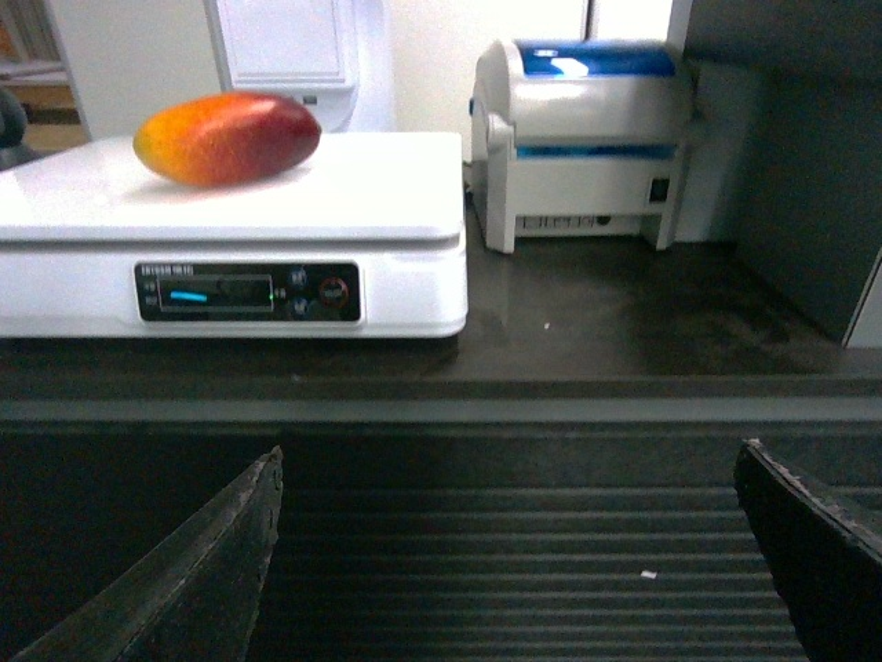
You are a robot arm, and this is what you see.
Considering only the image's vertical axis, the way the scale at (341,247) lies from the mango is down.
Considering only the image's vertical axis, the way the blue-lidded label printer lies from the scale at (341,247) is up.
Relative to the scale at (341,247), the blue-lidded label printer is on the right in the image.
Moving the mango over to the blue-lidded label printer requires a horizontal shift in the frame to the right.
